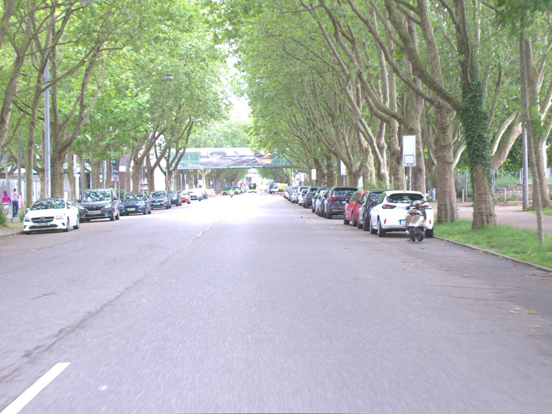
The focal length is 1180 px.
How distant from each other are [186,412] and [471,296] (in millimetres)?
9690

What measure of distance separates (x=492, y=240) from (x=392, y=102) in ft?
92.3

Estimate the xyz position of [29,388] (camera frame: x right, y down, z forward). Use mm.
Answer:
(-1842, 1345, 8813)

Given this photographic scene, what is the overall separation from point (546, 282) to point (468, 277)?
1507 mm

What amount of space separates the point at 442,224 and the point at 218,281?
60.6 ft

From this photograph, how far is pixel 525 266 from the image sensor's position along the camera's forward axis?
23.9m

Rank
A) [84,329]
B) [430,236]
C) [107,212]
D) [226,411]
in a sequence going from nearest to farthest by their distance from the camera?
[226,411] < [84,329] < [430,236] < [107,212]

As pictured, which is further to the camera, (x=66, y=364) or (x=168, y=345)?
(x=168, y=345)

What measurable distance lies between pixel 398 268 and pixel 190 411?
15.0 metres

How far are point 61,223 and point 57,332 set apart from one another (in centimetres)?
3544

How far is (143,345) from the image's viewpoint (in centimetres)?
1133

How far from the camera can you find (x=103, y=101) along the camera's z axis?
79203 mm

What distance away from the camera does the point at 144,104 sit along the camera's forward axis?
256ft

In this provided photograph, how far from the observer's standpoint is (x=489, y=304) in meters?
15.9

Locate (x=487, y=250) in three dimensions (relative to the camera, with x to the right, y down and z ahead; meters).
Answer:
(5.22, 1.08, 29.24)

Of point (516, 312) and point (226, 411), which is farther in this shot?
point (516, 312)

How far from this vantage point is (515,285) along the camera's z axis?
63.1ft

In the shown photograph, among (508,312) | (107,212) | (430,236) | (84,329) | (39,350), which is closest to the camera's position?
(39,350)

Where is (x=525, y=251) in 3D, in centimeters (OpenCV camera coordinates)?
(580, 103, 2746)

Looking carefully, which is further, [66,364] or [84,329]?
[84,329]

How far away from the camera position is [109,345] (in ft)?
36.8

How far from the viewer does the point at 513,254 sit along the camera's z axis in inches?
1058

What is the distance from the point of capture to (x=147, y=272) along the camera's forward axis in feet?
69.1
